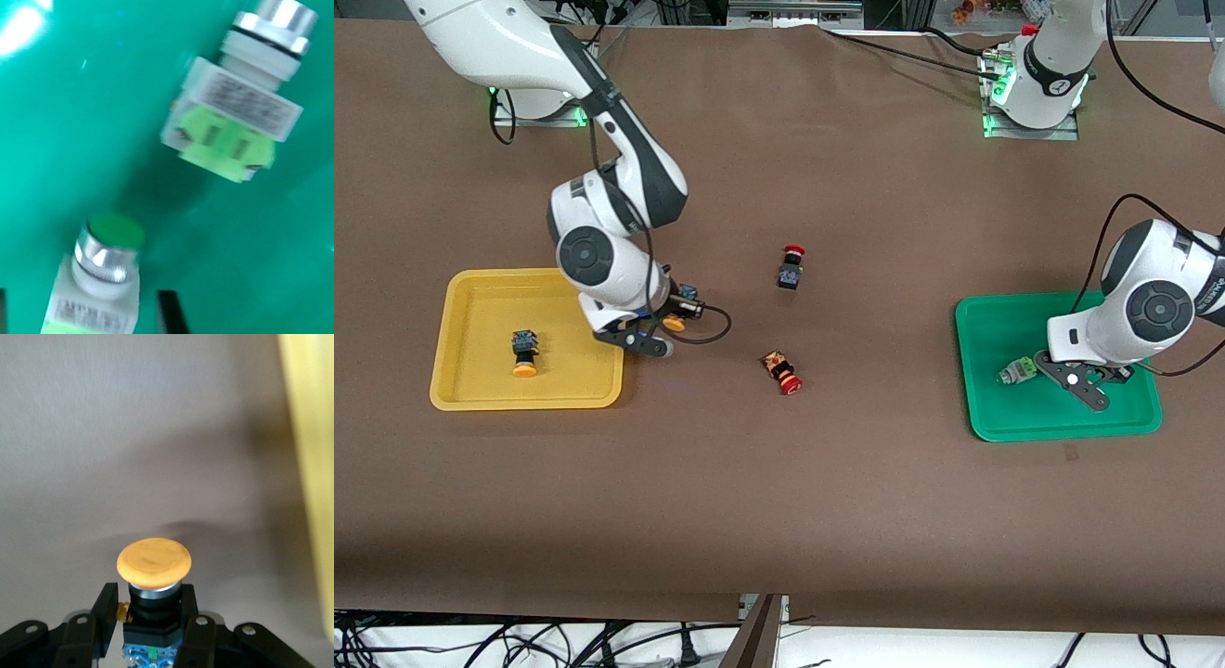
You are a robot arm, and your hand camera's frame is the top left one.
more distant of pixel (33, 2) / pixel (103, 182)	pixel (103, 182)
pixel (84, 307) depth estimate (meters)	0.178
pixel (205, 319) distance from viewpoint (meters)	0.227
